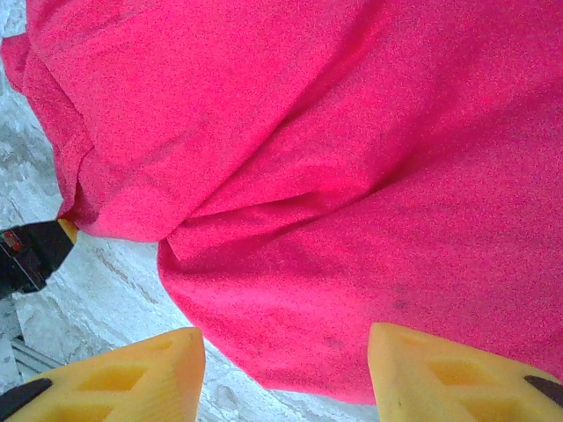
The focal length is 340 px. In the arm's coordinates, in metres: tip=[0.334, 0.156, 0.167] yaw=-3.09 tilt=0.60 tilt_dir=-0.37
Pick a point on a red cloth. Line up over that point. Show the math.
Red cloth: pixel (340, 166)
Going straight down, the gripper lands at: (394, 238)
Error right in the image ~ -0.035 m
Error up in the image ~ 0.038 m
Image right, in the arm's axes = (cos(yaw), sin(yaw)) = (cos(-3.09), sin(-3.09)) = (-0.999, -0.052)
Image up, in the arm's axes = (-sin(yaw), cos(yaw)) = (0.052, -0.999)
Move = error right * image right + error up * image up = -0.035 * (-0.999, -0.052) + 0.038 * (0.052, -0.999) = (0.037, -0.036) m
Target = tip + move = (0.334, 0.156) + (0.037, -0.036) = (0.371, 0.120) m
Length of the move = sqrt(0.037**2 + (-0.036)**2) = 0.052 m
Lined up before moving (within 0.02 m)? 0.052 >= 0.02, so no
